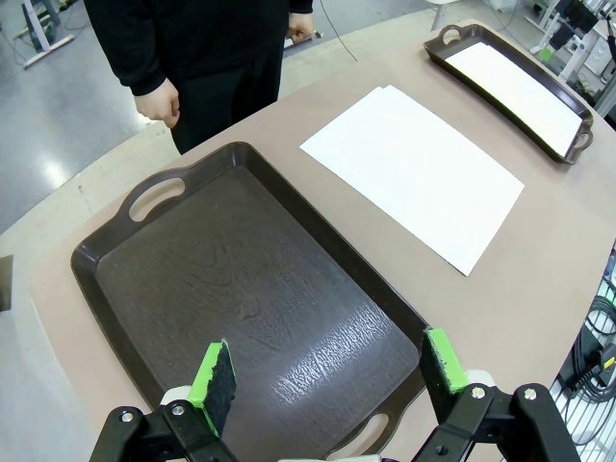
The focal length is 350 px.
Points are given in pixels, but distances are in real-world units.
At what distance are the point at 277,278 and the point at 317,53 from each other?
1.882m

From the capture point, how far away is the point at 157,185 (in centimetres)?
43.7

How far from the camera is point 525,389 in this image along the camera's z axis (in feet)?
0.276

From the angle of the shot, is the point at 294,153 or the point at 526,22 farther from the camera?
the point at 526,22

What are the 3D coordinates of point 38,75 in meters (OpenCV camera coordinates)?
(-1.935, -1.153, 1.754)

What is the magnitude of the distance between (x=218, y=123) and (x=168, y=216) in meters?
0.400

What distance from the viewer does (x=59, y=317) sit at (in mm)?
361

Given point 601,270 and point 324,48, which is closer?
point 601,270

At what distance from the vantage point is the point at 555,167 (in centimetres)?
53.5

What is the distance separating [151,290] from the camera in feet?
1.263

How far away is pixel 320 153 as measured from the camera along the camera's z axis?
1.620 feet

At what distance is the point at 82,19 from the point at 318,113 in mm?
2973

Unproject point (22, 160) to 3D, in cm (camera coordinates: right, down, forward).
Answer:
(-159.7, -42.6, 144.5)

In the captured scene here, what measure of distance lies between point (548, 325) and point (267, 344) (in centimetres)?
38.8

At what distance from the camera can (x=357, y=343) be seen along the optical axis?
0.376 meters

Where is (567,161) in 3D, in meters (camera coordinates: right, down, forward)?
(0.483, -0.140, 0.509)

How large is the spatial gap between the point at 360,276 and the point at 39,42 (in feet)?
9.378

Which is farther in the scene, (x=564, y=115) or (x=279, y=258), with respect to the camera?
(x=564, y=115)

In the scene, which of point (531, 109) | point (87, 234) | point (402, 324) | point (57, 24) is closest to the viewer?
point (402, 324)

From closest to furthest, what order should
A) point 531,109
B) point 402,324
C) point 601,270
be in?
point 402,324
point 601,270
point 531,109

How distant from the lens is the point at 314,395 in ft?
1.140

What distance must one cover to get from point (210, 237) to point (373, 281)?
205mm

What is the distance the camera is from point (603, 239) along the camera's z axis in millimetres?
476
